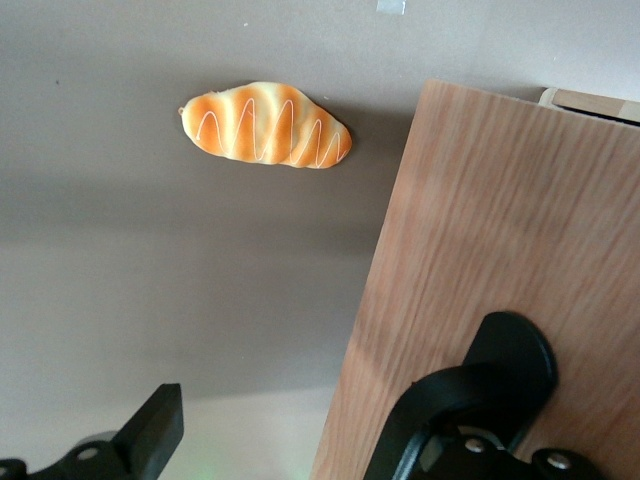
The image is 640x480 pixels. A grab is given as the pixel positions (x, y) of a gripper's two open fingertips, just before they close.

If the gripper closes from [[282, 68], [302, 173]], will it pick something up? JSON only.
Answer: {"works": true}

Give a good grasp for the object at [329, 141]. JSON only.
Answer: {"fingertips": [[266, 171], [280, 68]]}

